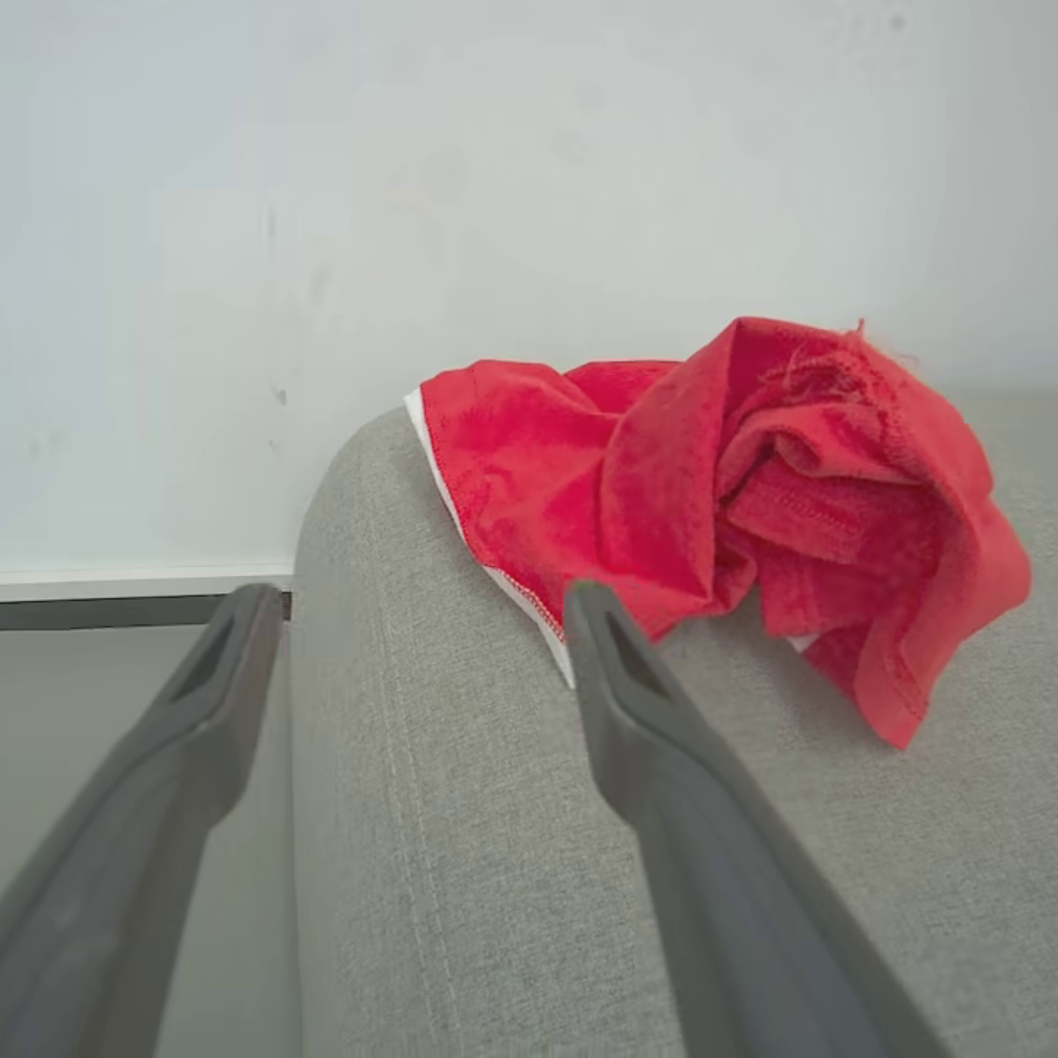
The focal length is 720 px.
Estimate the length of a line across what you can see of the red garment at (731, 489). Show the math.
True span: about 23.9 cm
Opposite edges: (421, 390), (1028, 585)
Span in the image = sqrt((1028 - 421)^2 + (585 - 390)^2) = 638 px
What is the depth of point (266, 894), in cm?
52.3
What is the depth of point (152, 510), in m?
0.603
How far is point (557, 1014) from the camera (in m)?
0.194
